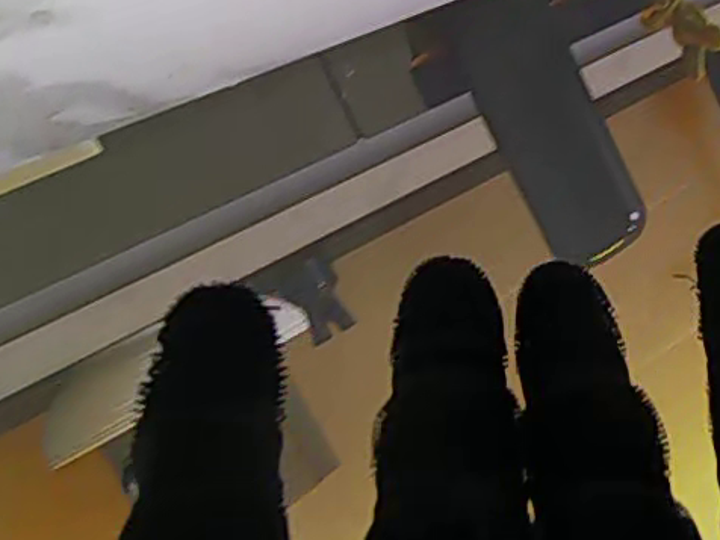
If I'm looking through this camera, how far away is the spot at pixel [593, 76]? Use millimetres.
595mm
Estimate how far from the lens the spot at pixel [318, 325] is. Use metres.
0.562m
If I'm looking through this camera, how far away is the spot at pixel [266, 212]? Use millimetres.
551mm
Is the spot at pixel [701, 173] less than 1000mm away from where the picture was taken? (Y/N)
Y
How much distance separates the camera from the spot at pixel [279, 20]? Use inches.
16.9in
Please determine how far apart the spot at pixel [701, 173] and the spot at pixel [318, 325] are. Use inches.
12.6in
